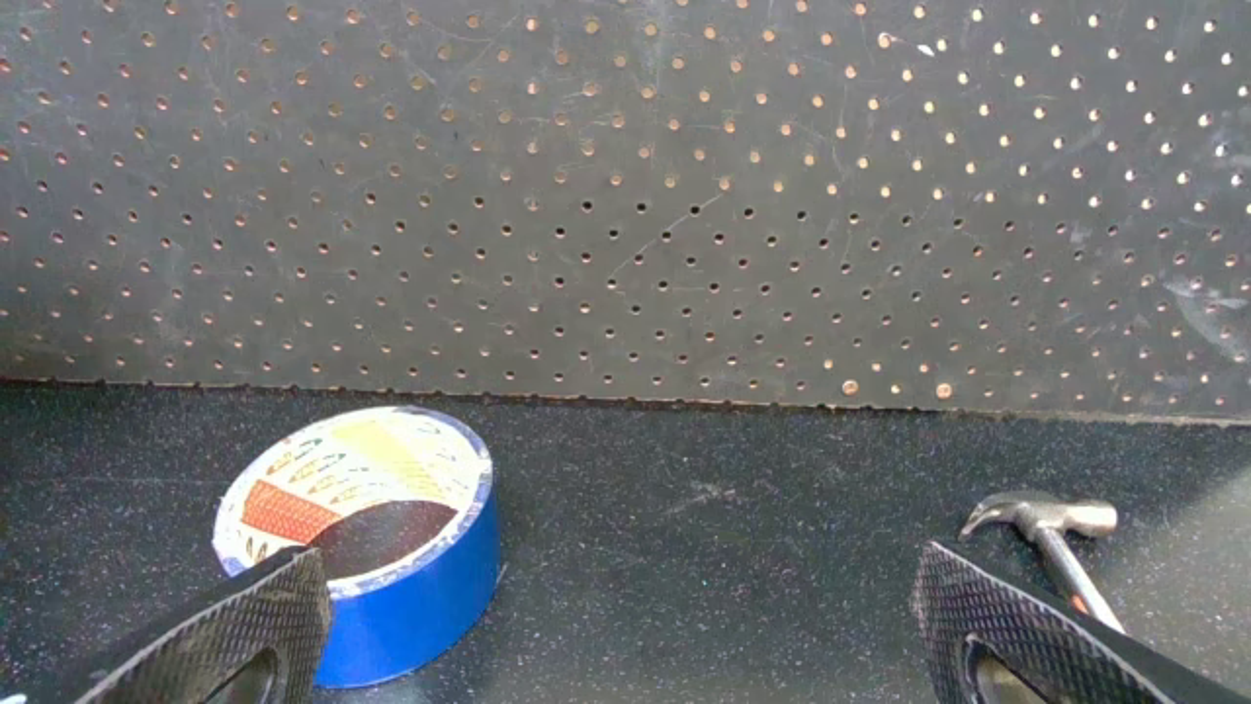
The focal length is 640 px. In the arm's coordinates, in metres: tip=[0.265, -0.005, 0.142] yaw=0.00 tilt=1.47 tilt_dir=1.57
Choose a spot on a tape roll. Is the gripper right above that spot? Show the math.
Tape roll: at (362, 528)
Spot straight below the gripper: below the image
Offset right in the image ≈ -0.106 m
Offset up in the image ≈ 0.114 m
Image right, in the arm's axes = (cos(yaw), sin(yaw)) = (cos(0.00), sin(0.00)) = (1.000, 0.000)
Image up, in the arm's axes = (-sin(yaw), cos(yaw)) = (0.000, 1.000)
Move = offset right * image right + offset up * image up = -0.106 * (1.000, 0.000) + 0.114 * (0.000, 1.000) = (-0.106, 0.114) m
Target = tip + move = (0.265, -0.005) + (-0.106, 0.114) = (0.159, 0.109) m
Distance to move = sqrt((-0.106)^2 + 0.114^2) = 0.156 m
Lined up (within 0.02 m)? 0.156 >= 0.02, so no
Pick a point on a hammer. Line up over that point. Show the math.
Hammer: at (1046, 532)
Spot straight below the gripper: below the image
Offset right in the image ≈ 0.179 m
Offset up in the image ≈ 0.117 m
Image right, in the arm's axes = (cos(yaw), sin(yaw)) = (cos(0.00), sin(0.00)) = (1.000, 0.000)
Image up, in the arm's axes = (-sin(yaw), cos(yaw)) = (0.000, 1.000)
Move = offset right * image right + offset up * image up = 0.179 * (1.000, 0.000) + 0.117 * (0.000, 1.000) = (0.179, 0.117) m
Target = tip + move = (0.265, -0.005) + (0.179, 0.117) = (0.444, 0.112) m
Distance to move = sqrt(0.179^2 + 0.117^2) = 0.214 m
Lined up before the move (within 0.02 m)? 0.214 >= 0.02, so no
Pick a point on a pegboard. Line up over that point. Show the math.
Pegboard: at (626, 196)
Spot straight below the gripper: below the image
Offset right in the image ≈ -0.003 m
Offset up in the image ≈ 0.226 m
Image right, in the arm's axes = (cos(yaw), sin(yaw)) = (cos(0.00), sin(0.00)) = (1.000, 0.000)
Image up, in the arm's axes = (-sin(yaw), cos(yaw)) = (0.000, 1.000)
Move = offset right * image right + offset up * image up = -0.003 * (1.000, 0.000) + 0.226 * (0.000, 1.000) = (-0.003, 0.226) m
Target = tip + move = (0.265, -0.005) + (-0.003, 0.226) = (0.262, 0.221) m
Distance to move = sqrt((-0.003)^2 + 0.226^2) = 0.226 m
Lined up before the move (within 0.02 m)? 0.226 >= 0.02, so no
